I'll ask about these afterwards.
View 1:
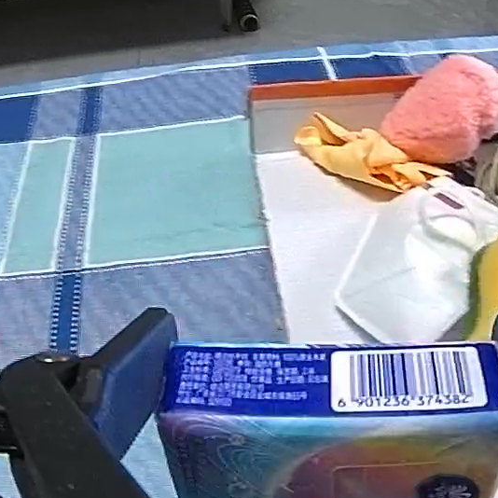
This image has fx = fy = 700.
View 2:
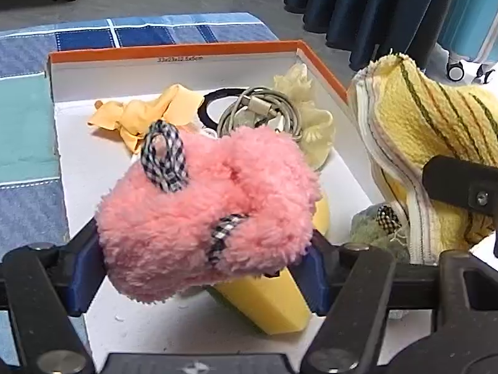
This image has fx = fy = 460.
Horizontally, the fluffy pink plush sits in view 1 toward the right.
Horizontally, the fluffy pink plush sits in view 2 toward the left.
